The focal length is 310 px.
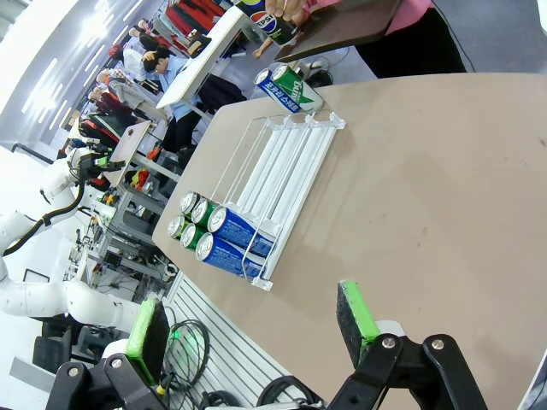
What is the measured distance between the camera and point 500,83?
0.39m

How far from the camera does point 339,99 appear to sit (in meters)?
0.67

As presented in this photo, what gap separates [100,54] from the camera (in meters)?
3.88

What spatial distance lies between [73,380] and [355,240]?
45.9 cm

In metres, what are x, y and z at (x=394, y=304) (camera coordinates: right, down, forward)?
(0.167, 0.127, 0.397)

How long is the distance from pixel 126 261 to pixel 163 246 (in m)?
1.91

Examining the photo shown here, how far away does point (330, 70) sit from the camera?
237.5cm

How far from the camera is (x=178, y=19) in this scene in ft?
8.67

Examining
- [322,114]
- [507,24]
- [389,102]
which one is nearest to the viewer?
[389,102]

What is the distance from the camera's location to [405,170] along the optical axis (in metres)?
0.47

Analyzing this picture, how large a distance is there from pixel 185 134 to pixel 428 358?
3.19 meters

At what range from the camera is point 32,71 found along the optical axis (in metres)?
3.28

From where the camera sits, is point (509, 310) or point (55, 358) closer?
point (509, 310)

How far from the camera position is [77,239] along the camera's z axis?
2.48 metres

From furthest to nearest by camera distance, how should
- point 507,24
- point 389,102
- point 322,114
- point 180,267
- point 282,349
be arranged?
1. point 507,24
2. point 180,267
3. point 322,114
4. point 389,102
5. point 282,349

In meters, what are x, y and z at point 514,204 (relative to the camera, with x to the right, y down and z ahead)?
(0.316, -0.011, 0.323)

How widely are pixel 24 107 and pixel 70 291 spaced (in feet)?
14.77

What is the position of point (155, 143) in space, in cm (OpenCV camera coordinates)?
(-169.9, -100.3, 417.7)

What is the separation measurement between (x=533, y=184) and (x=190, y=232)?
1.934 feet

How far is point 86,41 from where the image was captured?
144.47 inches

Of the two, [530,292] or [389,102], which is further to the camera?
[389,102]

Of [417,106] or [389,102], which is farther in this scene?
[389,102]

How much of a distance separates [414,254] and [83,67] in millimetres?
5183
